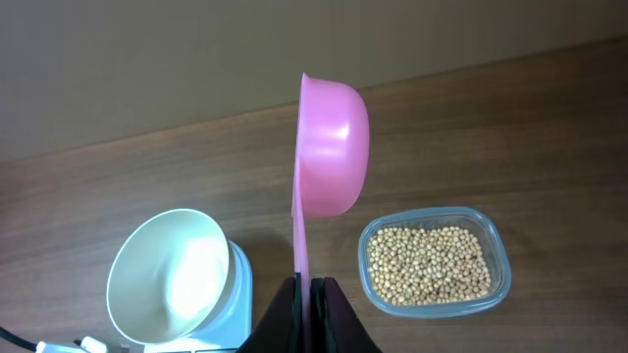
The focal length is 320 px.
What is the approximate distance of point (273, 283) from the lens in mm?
461

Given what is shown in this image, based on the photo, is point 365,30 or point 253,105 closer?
point 365,30

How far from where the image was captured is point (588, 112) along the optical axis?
1.578ft

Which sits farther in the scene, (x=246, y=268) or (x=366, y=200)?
(x=366, y=200)

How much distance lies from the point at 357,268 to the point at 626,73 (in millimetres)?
525

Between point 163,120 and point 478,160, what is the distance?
23.27 inches

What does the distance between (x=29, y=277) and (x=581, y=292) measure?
2.782 ft

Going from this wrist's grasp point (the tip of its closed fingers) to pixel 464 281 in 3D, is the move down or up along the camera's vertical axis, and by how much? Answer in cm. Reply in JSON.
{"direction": "down", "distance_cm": 9.0}

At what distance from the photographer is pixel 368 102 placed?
58.6 centimetres

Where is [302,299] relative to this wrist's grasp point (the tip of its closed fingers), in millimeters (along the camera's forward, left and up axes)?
(-15, 2, 4)

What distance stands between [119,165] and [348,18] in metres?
0.532

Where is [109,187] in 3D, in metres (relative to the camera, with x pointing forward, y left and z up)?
(0.629, 0.401, -0.023)

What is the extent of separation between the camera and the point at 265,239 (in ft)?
1.636

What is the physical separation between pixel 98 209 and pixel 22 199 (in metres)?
0.217

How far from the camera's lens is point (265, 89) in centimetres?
59.8

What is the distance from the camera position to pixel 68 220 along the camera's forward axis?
0.612 meters

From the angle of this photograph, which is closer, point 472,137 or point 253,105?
point 472,137

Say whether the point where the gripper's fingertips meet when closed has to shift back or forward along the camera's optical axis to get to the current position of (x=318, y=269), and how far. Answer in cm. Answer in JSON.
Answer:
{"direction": "forward", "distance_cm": 36.3}

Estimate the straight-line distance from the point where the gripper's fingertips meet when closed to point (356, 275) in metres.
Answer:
0.367

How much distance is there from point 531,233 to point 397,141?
0.229m

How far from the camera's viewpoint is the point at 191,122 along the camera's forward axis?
0.662m

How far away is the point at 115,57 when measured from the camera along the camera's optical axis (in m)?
0.516

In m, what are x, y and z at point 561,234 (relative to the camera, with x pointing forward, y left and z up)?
(0.407, -0.325, -0.076)

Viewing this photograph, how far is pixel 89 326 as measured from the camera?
493 mm

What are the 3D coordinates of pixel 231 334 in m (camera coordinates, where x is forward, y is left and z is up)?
(0.418, 0.105, -0.210)
